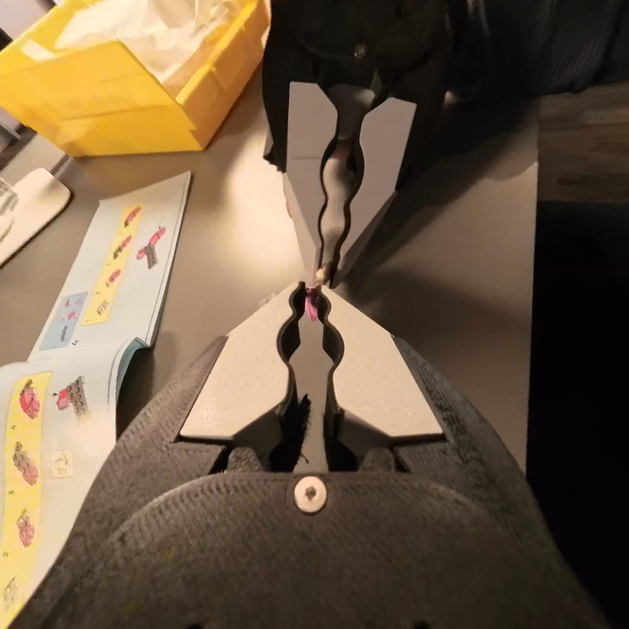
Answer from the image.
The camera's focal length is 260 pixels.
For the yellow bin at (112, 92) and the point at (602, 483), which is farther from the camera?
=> yellow bin at (112, 92)
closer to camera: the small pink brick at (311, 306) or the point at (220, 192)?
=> small pink brick at (311, 306)
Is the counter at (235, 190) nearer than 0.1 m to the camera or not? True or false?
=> false
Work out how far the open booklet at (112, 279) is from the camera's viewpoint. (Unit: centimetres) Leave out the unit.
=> 24.6
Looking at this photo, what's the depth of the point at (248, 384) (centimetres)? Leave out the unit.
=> 7.7
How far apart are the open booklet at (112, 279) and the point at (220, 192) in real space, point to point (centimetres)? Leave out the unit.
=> 13.0
